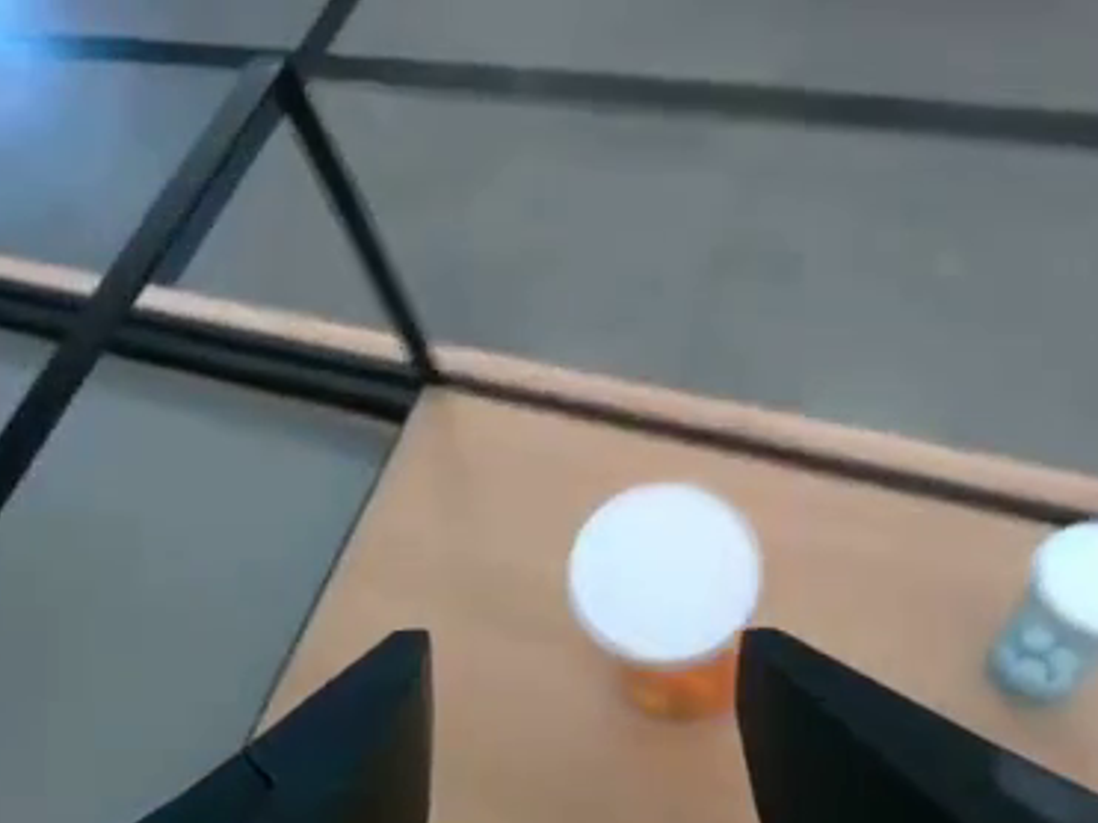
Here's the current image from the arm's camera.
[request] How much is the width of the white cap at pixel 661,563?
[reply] Around 44 mm across.
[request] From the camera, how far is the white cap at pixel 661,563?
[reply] Roughly 225 mm from the viewpoint.
